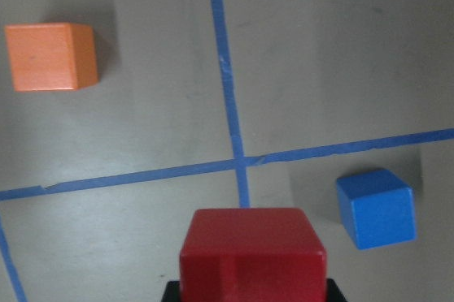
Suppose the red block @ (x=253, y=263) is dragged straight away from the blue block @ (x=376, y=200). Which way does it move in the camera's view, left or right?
left

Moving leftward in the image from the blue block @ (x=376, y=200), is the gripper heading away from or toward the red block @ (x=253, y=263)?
toward

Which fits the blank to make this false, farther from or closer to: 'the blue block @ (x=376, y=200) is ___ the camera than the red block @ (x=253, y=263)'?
closer to

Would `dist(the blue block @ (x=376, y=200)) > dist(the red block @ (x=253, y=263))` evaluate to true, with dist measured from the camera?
yes

